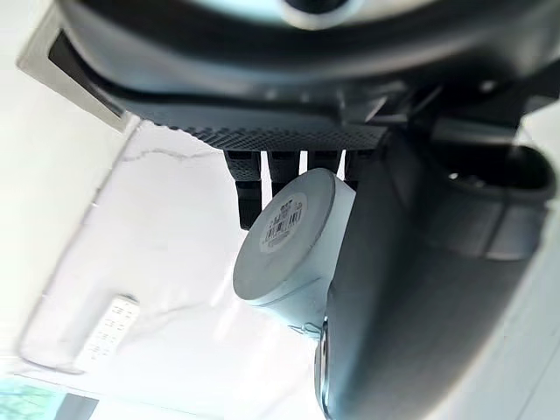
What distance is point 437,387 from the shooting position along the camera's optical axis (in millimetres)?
54

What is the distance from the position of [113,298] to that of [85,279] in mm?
82

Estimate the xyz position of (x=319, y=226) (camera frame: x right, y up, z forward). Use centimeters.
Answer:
(0.9, -0.1, 8.9)

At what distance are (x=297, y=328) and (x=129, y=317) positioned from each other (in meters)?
0.789

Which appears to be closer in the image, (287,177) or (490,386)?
(287,177)

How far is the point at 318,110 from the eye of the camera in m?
0.058

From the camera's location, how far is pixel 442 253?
0.043 meters

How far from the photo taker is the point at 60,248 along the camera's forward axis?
2.075 ft

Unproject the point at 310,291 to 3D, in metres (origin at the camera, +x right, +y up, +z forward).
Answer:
(0.006, -0.024, 0.089)

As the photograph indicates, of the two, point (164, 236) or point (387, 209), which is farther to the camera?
point (164, 236)

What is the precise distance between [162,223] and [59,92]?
1.393 feet

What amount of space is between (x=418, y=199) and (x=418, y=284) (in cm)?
1.5

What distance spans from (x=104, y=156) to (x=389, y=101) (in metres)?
0.722

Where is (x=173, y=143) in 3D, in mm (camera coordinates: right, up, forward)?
(-309, 204, 684)

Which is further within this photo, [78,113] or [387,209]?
[78,113]

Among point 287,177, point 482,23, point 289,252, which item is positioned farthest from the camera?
point 287,177

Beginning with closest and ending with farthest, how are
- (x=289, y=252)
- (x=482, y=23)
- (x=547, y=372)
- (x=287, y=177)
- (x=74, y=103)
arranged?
(x=482, y=23), (x=289, y=252), (x=287, y=177), (x=74, y=103), (x=547, y=372)

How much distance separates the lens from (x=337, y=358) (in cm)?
6.4

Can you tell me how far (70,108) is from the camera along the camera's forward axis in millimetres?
358

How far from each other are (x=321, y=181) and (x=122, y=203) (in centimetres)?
71.5

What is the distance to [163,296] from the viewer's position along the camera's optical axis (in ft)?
2.422

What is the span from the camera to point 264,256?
107mm

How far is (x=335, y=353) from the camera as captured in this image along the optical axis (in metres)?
0.065
